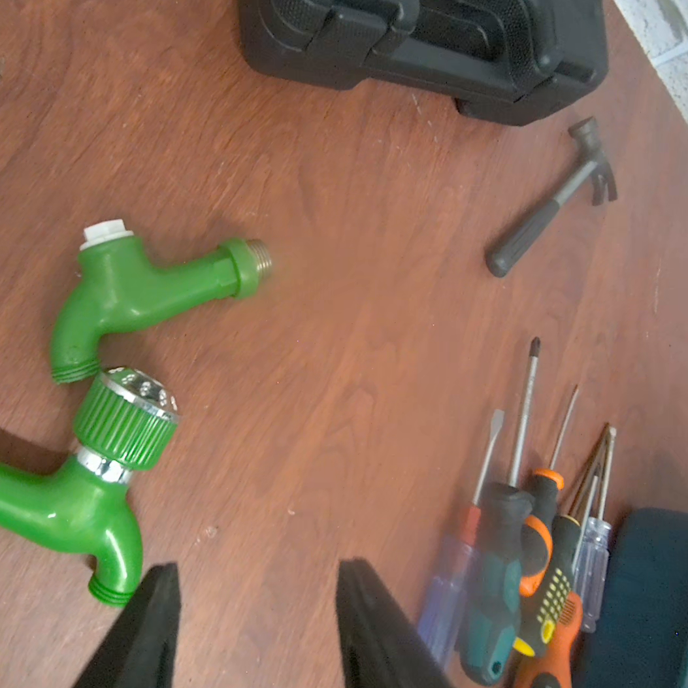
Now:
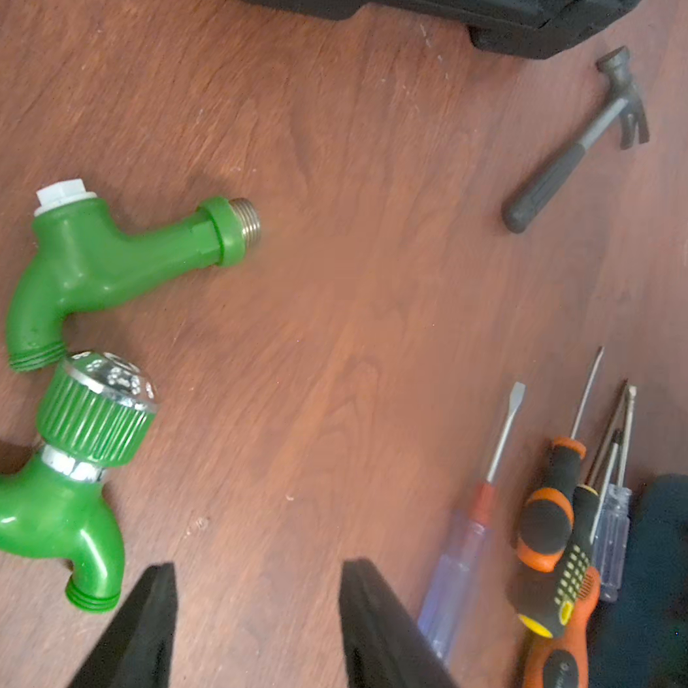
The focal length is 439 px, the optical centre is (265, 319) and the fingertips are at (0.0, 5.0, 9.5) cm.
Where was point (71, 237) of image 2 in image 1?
[111, 269]
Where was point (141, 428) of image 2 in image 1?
[166, 436]
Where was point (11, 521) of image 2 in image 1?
[47, 517]
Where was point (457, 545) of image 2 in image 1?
[448, 565]
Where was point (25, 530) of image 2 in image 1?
[59, 525]
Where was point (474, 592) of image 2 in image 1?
[464, 612]
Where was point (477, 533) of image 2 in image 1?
[466, 553]
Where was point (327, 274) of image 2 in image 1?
[328, 308]
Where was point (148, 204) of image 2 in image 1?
[174, 241]
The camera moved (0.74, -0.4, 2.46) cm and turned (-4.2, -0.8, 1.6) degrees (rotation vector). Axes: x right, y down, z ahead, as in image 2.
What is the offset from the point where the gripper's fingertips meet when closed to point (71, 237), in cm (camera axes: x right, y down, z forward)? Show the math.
In image 1: (111, 269)
Lens distortion: small
With the camera's turn undone = (111, 269) rotated by (4.2, 0.8, -1.6) degrees = (114, 241)
Shift in x = 114 - 71 = 43 px
Pixels from centre = 114 - 265 = -151 px
Depth = (focal length * move right - pixels from centre * move ahead) / shift = (439 * 0.74 - (-151) * 2.46) / 43 = (324.86 - (-371.46)) / 43 = 696.32 / 43 = 16.2 cm
Right of the camera: about -7.1 cm
Down from the camera: about -2.8 cm
From the fingertips = (right, down, depth) - fingertips = (-7.1, -2.8, 16.2) - (0.0, 5.0, 9.5) = (-7.1, -7.8, 6.7) cm
Would closing now pinch that exact spot? no
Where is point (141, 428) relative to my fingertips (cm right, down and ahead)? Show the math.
In image 1: (166, 436)
Lens distortion: small
With the camera's turn undone = (166, 436) rotated by (4.2, 0.8, -1.6) degrees = (177, 404)
Shift in x = 177 - 141 = 36 px
Pixels from centre = 177 - 265 = -88 px
Depth = (focal length * move right - pixels from centre * move ahead) / shift = (439 * 0.74 - (-88) * 2.46) / 36 = (324.86 - (-216.48)) / 36 = 541.34 / 36 = 15.0 cm
Right of the camera: about -4.2 cm
Down from the camera: about 3.5 cm
From the fingertips = (right, down, depth) - fingertips = (-4.2, 3.5, 15.0) - (0.0, 5.0, 9.5) = (-4.2, -1.5, 5.5) cm
Would closing now pinch that exact spot? no
